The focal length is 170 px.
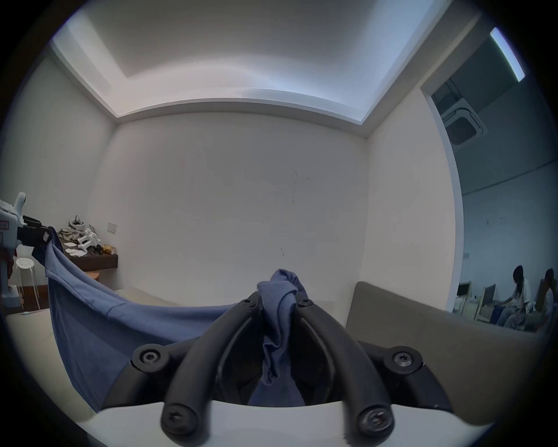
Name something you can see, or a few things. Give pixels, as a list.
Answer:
- shirt (120,314)
- grey headboard (423,333)
- doorway (519,290)

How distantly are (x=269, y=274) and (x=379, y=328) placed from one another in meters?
0.86

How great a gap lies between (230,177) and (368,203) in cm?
120.0

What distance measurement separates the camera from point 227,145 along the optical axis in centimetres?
130.3

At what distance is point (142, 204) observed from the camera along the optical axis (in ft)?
3.94

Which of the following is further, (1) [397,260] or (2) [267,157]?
(2) [267,157]

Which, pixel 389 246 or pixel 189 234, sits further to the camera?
pixel 189 234

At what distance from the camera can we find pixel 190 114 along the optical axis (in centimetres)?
133.0

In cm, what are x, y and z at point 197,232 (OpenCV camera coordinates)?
(-64.6, 6.6, 120.7)

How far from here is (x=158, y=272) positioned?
114.5 centimetres

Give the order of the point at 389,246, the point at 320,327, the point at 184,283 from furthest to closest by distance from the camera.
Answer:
the point at 184,283
the point at 389,246
the point at 320,327

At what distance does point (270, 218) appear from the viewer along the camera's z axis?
1.25 metres

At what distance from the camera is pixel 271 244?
1228 mm

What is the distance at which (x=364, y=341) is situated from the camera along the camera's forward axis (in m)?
0.82

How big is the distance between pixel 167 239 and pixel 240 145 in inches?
39.86

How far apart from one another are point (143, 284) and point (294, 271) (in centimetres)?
139.3

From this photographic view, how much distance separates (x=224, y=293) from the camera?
1162 millimetres

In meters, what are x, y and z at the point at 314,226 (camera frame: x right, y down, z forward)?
(0.272, 0.024, 1.261)
